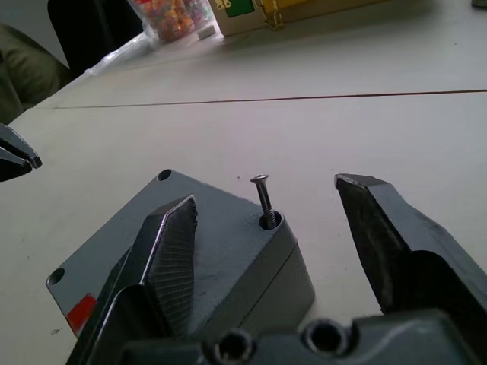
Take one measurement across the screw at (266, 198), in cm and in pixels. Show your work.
True size ≈ 1.8 cm
Opposite edges: (258, 175), (276, 225)
Size in pixels = √((276 − 258)² + (225 − 175)²) = 53 px
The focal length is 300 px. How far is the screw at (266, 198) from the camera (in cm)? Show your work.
Depth = focal length × true size / size in pixels = 300 × 1.8 / 53 = 10.2 cm
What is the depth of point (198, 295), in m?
0.089
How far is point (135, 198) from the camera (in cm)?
15.0
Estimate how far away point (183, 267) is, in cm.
8.8
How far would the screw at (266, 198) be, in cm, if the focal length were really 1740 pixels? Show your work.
Depth = focal length × true size / size in pixels = 1740 × 1.8 / 53 = 59.1 cm
